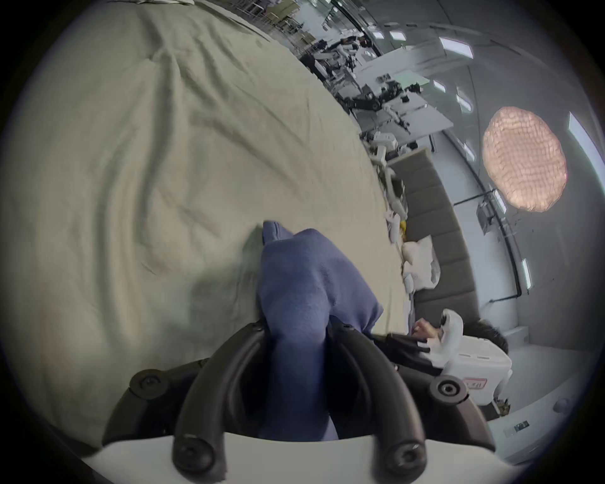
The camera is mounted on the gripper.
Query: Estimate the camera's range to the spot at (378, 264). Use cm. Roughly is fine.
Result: about 39 cm
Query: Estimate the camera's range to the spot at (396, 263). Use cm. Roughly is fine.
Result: about 57 cm
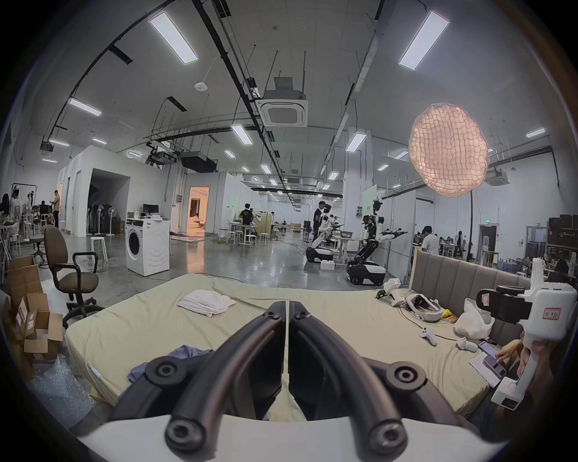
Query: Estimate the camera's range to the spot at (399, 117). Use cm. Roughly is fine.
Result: about 444 cm
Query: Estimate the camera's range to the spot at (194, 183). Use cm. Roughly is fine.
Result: about 710 cm
